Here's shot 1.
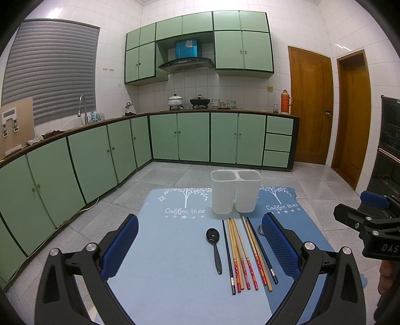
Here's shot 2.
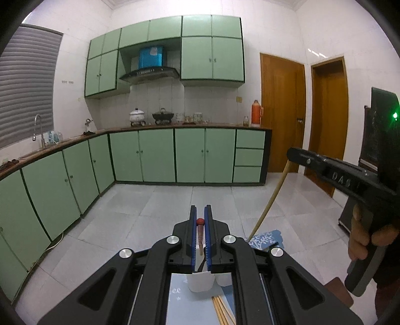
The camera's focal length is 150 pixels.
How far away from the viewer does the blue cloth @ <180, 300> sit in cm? The camera is 28.2cm from the blue cloth @ <180, 300>.
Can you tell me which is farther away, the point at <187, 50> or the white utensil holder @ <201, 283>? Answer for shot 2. The point at <187, 50>, I'd say.
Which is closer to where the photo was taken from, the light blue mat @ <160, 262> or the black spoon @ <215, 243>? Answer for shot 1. The light blue mat is the nearer one.
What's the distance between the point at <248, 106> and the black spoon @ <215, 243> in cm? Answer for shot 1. Roughly 233.3cm in a straight line.
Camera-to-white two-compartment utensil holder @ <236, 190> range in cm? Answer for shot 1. It's about 44.3cm away.
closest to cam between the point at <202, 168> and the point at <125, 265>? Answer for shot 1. The point at <125, 265>.
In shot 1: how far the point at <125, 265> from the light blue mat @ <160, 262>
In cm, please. approx 8.7cm
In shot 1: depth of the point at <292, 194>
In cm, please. Approximately 57.6cm.
